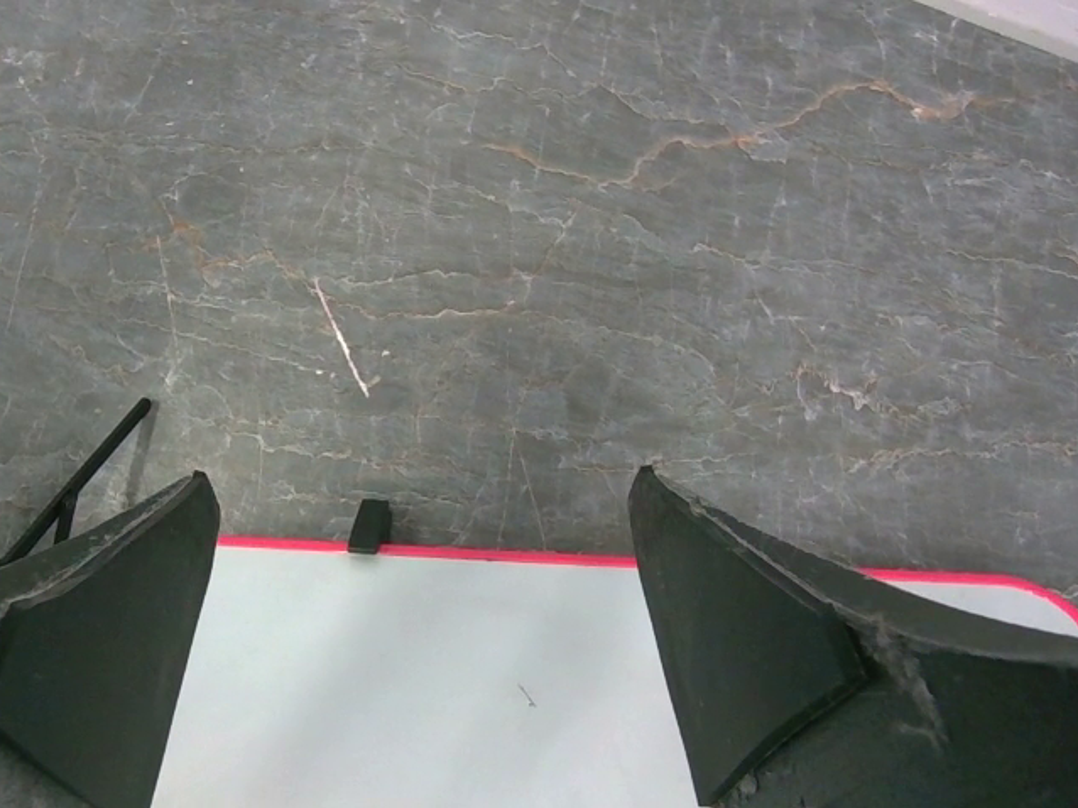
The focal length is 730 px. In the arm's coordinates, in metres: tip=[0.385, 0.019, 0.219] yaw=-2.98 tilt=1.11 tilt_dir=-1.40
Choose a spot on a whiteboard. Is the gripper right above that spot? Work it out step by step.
Whiteboard: at (411, 683)
Spot straight below the gripper: (435, 538)
Gap right in the picture ≈ -0.009 m
Gap up in the picture ≈ -0.058 m
Picture right, in the arm's axes = (cos(yaw), sin(yaw)) = (cos(-2.98), sin(-2.98)) = (-0.987, -0.161)
Picture up, in the arm's axes = (-sin(yaw), cos(yaw)) = (0.161, -0.987)
Move = gap right × picture right + gap up × picture up = -0.009 × (-0.987, -0.161) + (-0.058) × (0.161, -0.987) = (0.000, 0.059) m
Target = tip + move = (0.385, 0.019) + (0.000, 0.059) = (0.385, 0.078) m
Distance to move = √(0.000² + 0.059²) = 0.059 m
Lined up (within 0.02 m)? 0.059 ≥ 0.02, so no
